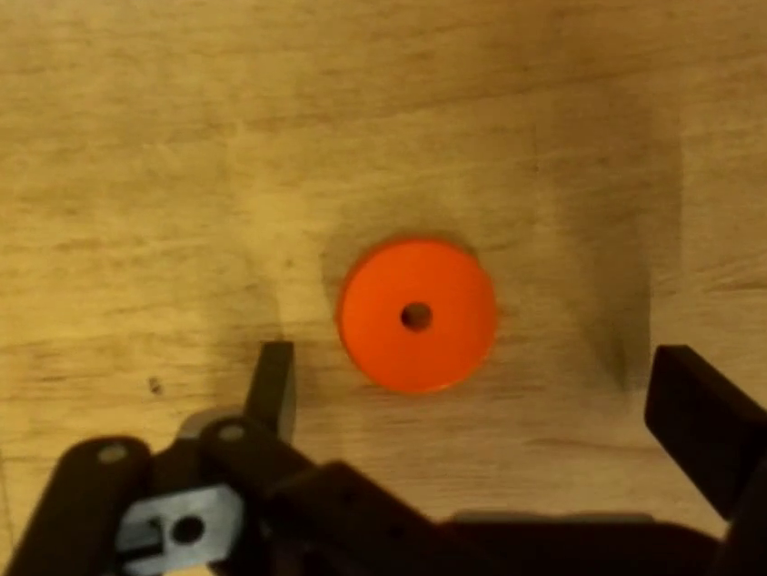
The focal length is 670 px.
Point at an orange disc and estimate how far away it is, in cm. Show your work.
Pixel: (417, 301)
Opposite edges: (337, 315), (496, 315)
Apparent size = 496 − 337 = 159 px
True size ≈ 3.6 cm
Distance from the camera = focal length × true size / apparent size = 670 × 3.6 / 159 = 15.2 cm
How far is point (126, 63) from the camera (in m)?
0.151
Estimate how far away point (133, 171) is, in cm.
15.5
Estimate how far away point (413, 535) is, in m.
0.084
